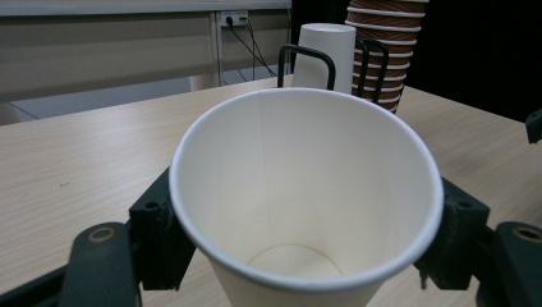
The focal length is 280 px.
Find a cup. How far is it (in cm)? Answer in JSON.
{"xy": [307, 197], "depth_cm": 13.2}
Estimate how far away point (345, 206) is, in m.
0.116
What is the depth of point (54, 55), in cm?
129.8
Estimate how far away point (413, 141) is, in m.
0.079
